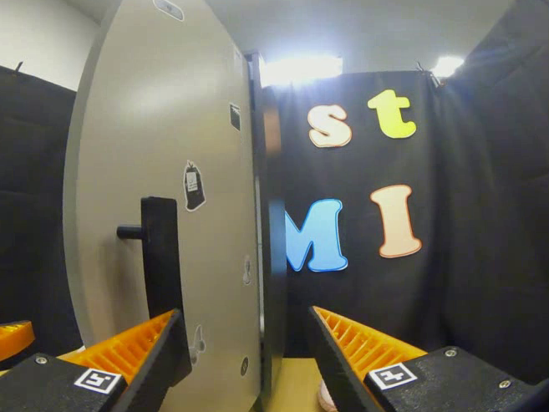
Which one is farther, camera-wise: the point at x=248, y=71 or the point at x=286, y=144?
the point at x=286, y=144
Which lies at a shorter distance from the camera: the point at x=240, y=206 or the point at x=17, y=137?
the point at x=240, y=206
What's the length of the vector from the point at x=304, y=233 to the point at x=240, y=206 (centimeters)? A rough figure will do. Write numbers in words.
sixty-one centimetres
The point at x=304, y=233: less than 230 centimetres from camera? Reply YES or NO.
YES
